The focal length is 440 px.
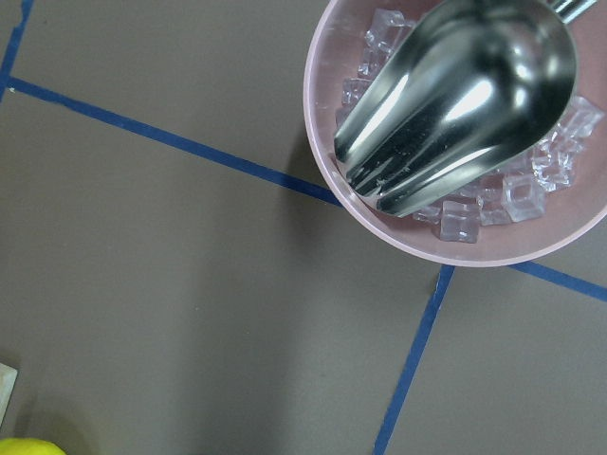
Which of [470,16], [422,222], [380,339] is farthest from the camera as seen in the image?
[380,339]

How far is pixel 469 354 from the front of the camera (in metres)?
0.351

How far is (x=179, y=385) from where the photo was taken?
36.8 cm

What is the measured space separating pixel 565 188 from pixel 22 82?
1.418ft

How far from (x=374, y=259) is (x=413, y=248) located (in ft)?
0.304

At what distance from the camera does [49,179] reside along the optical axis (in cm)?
37.1

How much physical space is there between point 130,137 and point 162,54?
0.074 m

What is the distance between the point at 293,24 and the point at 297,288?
0.215 metres

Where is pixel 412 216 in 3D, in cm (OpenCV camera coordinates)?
(7.3, -0.6, 30.0)

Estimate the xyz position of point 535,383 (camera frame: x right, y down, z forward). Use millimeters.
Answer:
(183, 125, 348)

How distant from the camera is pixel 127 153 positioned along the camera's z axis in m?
0.366

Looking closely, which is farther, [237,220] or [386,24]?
[237,220]

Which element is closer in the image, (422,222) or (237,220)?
(422,222)

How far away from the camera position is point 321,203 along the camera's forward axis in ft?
1.171

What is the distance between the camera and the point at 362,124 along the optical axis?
0.930ft

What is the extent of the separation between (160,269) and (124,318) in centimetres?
5.3

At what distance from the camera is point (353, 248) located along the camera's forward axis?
356mm

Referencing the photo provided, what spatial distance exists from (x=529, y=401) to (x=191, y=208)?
31.5 centimetres

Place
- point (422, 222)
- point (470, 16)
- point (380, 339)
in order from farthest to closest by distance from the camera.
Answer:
1. point (380, 339)
2. point (422, 222)
3. point (470, 16)

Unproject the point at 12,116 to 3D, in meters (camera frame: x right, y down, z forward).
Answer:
(-0.249, -0.094, 0.372)

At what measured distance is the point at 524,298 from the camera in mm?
347

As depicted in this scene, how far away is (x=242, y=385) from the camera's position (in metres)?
0.365

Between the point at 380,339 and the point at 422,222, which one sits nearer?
the point at 422,222
